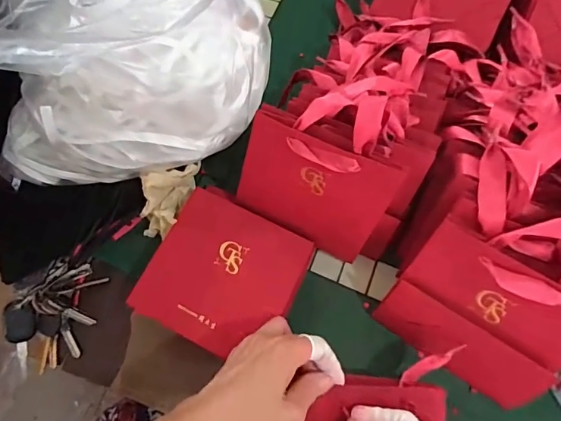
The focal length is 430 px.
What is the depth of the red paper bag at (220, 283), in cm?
43.7
